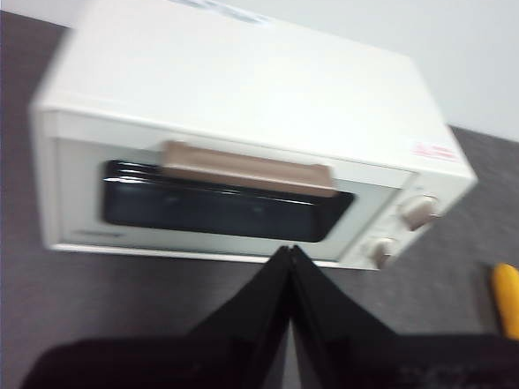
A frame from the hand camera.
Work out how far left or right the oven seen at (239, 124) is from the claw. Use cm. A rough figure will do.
4 cm left, roughly.

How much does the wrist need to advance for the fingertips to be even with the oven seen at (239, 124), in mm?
208 mm along the approach axis.

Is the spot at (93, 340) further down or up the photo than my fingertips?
The spot at (93, 340) is further down in the photo.

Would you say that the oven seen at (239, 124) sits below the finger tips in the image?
No.

